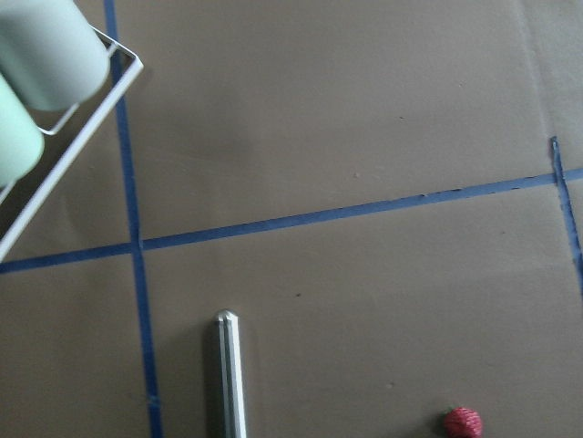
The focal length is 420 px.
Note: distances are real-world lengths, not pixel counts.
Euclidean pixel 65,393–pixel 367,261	10.4 inches
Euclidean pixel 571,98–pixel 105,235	16.9 inches
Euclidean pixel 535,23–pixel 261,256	13.1 inches
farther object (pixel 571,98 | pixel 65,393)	Pixel 571,98
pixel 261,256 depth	13.8 inches
